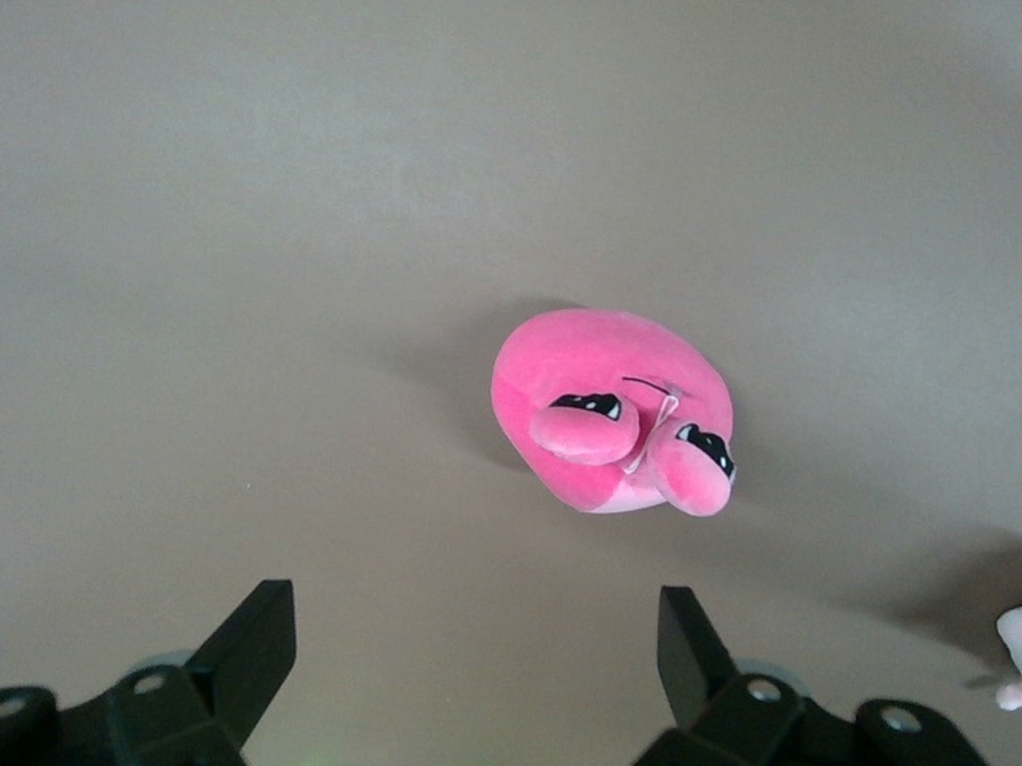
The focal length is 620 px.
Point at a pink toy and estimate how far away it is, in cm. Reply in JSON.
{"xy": [612, 407], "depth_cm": 35.0}
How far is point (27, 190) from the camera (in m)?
0.529
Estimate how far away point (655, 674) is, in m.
0.578
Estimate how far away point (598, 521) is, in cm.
55.6
